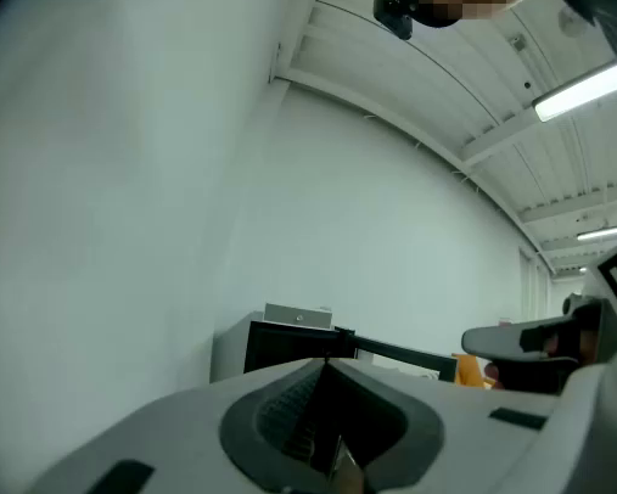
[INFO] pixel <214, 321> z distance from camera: 31.5 in
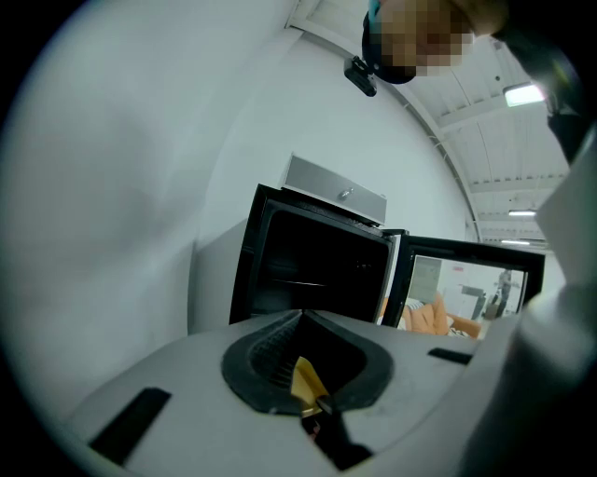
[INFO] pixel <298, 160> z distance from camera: 8.9 in
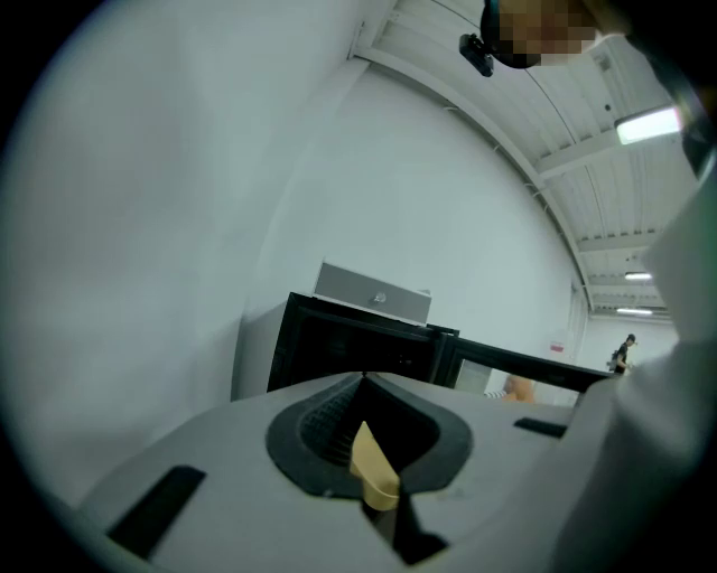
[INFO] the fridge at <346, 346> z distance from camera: 13.7 in
